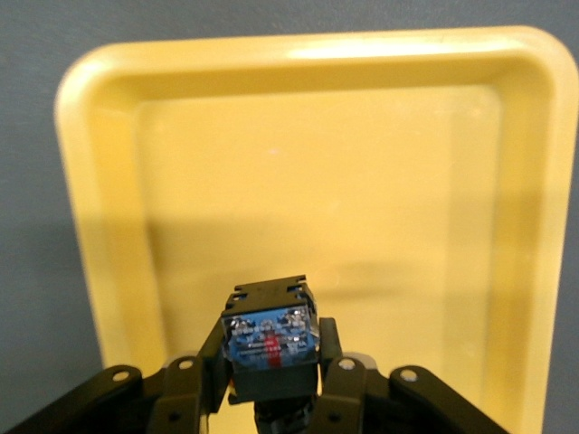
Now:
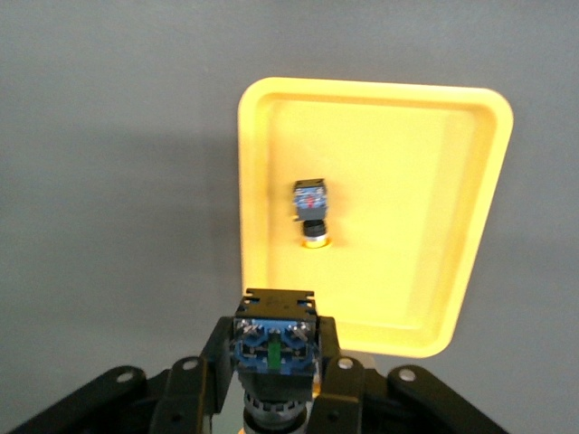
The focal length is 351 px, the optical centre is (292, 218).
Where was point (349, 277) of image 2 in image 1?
hidden
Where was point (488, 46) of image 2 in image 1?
out of view
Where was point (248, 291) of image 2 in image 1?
moved
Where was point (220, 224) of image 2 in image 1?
[78, 351]
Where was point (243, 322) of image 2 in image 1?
moved
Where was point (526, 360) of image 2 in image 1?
out of view
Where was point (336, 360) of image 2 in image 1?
on the gripper
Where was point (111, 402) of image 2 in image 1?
on the gripper
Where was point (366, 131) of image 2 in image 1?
[318, 141]
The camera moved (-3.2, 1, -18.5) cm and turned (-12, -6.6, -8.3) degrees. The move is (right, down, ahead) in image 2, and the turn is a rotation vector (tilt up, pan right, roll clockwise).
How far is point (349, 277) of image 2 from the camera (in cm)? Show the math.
Same point in image 1: hidden, so can't triangulate
Depth by eye ≈ 45.2 cm
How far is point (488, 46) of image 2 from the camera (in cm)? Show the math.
Same point in image 1: out of view, so can't triangulate
Depth by eye ≈ 33.1 cm
